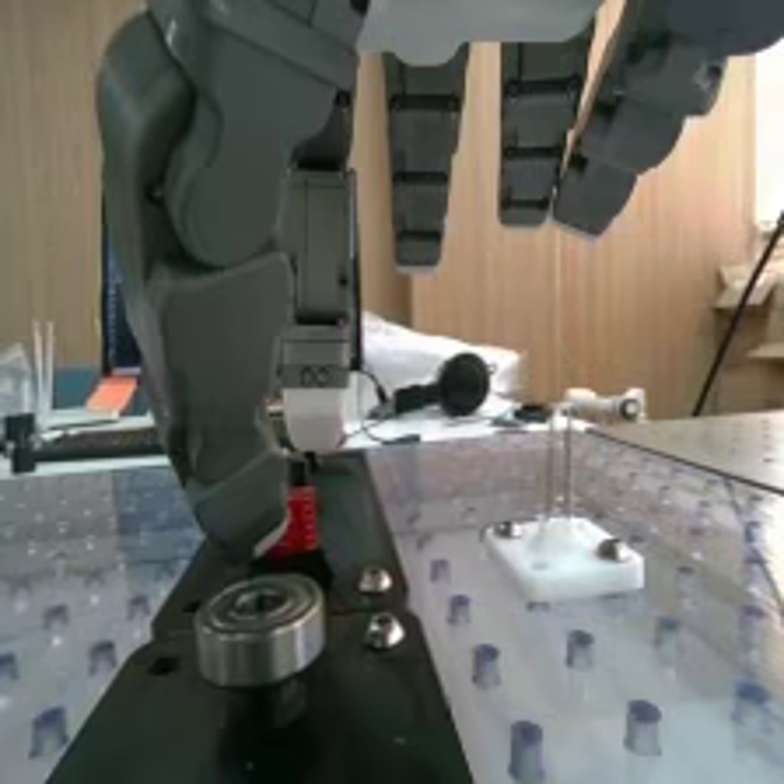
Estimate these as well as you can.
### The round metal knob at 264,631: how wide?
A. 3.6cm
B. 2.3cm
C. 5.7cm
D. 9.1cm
B. 2.3cm

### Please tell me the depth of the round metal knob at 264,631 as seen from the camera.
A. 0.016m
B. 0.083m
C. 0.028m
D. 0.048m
B. 0.083m

